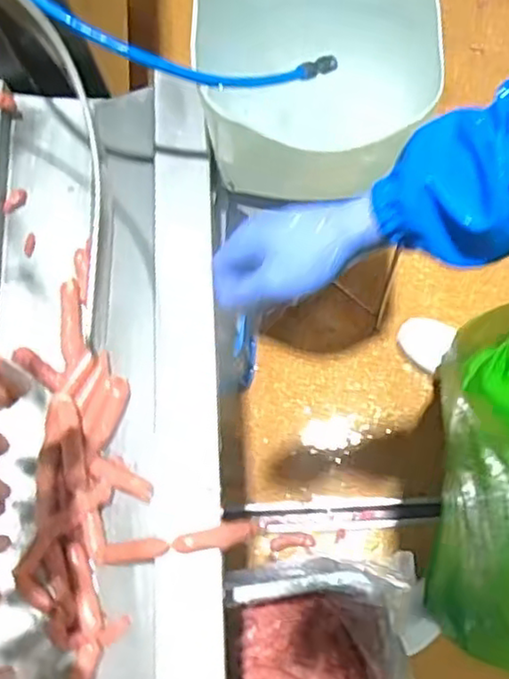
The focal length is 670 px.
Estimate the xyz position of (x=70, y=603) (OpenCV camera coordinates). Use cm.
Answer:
(-20.1, 29.7, 77.1)

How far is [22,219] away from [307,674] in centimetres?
73.2

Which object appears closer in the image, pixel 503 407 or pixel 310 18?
pixel 503 407

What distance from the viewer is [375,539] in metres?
1.32

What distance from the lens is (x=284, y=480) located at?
1.38m

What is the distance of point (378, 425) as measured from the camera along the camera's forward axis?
139.1 cm

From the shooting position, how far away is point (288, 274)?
495 millimetres

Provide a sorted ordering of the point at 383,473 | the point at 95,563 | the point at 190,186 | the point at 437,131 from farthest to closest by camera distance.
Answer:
the point at 383,473
the point at 190,186
the point at 95,563
the point at 437,131

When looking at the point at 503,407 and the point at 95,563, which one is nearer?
the point at 503,407

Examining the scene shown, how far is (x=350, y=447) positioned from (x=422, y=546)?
0.816ft

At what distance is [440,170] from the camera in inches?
16.80

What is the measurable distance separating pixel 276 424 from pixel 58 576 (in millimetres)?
691

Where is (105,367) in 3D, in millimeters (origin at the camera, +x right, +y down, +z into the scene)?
(-177, 36, 843)

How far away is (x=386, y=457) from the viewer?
1382 millimetres

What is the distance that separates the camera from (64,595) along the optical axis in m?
0.77

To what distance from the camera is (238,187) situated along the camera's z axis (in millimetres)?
874

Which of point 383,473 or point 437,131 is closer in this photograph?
point 437,131

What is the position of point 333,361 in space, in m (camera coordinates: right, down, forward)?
(0.175, 0.049, 1.421)

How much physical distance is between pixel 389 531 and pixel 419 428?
0.730ft

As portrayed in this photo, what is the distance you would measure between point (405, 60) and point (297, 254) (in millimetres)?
540

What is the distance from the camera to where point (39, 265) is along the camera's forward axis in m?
0.91

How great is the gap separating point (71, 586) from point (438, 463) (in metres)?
0.83

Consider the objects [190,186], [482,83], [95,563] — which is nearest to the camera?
[95,563]
